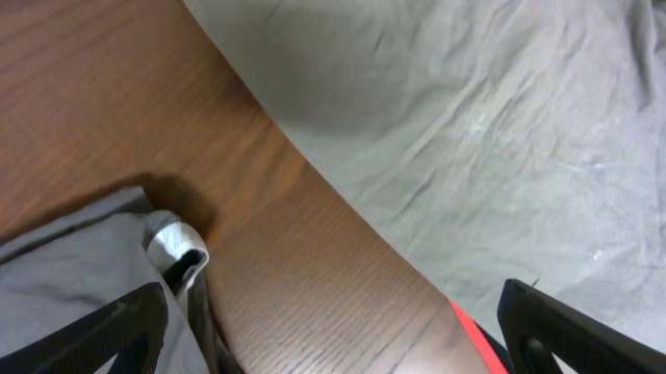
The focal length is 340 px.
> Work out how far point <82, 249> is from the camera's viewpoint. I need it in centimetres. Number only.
23.0
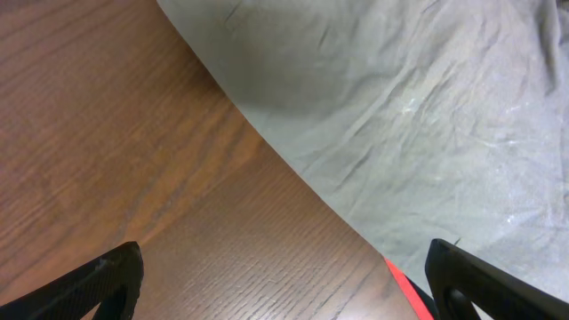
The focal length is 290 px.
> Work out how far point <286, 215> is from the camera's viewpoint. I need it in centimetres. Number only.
26.6
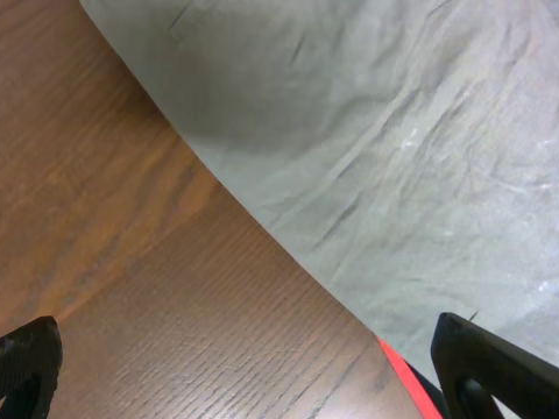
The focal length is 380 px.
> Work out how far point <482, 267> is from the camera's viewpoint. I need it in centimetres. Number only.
26.1
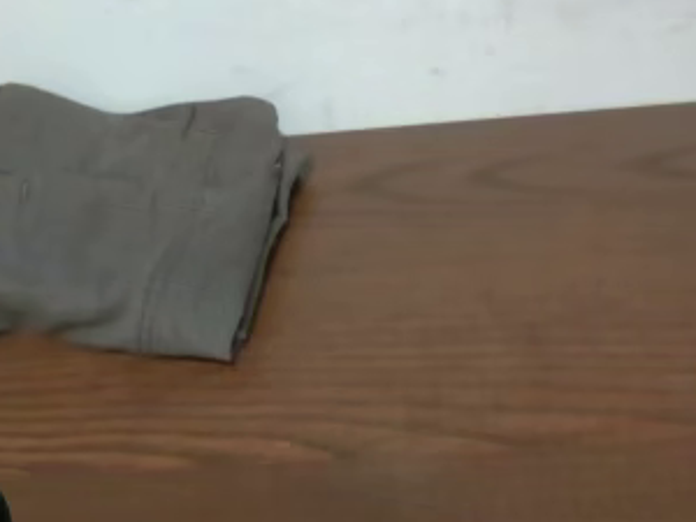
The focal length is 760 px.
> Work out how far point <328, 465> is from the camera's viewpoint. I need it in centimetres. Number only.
31.6
